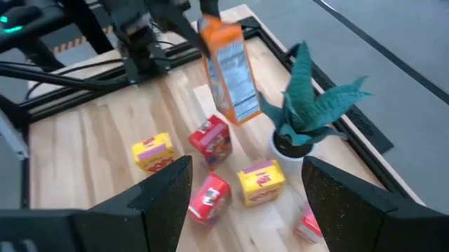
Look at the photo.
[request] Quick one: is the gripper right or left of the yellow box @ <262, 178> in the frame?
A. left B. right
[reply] A
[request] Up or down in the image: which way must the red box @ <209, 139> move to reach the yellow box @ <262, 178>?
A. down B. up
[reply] A
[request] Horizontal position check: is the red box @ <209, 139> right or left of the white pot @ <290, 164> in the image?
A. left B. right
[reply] A
